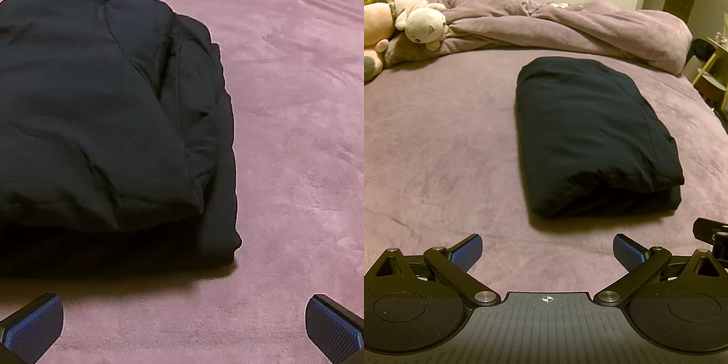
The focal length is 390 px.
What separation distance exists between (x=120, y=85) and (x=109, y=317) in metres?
0.18

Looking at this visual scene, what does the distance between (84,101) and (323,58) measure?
0.39 meters

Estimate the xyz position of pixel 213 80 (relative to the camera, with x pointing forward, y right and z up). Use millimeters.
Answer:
(362, 30, 97)

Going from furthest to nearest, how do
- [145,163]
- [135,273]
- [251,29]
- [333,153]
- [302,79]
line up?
1. [251,29]
2. [302,79]
3. [333,153]
4. [135,273]
5. [145,163]

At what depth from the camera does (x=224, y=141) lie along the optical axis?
317mm

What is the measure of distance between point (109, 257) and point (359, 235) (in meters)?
0.23

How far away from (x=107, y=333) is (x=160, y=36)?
0.27 metres

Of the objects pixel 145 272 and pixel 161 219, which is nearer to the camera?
pixel 161 219

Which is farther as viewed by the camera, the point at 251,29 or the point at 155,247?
the point at 251,29

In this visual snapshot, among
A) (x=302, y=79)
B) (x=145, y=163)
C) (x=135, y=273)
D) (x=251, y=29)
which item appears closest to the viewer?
(x=145, y=163)

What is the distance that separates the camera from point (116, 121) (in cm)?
27.1

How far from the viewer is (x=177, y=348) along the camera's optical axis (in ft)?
0.89

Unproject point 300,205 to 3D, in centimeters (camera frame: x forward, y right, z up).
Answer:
(35.7, 11.2, -2.1)

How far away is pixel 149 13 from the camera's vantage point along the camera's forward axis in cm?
36.8

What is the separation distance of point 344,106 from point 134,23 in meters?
0.28

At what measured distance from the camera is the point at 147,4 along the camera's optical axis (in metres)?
0.38

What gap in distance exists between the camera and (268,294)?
0.30m

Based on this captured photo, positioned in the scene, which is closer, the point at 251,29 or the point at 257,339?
the point at 257,339

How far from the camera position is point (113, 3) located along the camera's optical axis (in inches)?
14.63

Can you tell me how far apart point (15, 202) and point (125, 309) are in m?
0.12

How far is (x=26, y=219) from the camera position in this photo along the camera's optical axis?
0.788 feet

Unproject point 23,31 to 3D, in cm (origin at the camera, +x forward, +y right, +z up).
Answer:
(34.4, -15.6, 15.1)

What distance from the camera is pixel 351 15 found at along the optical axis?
62.9cm
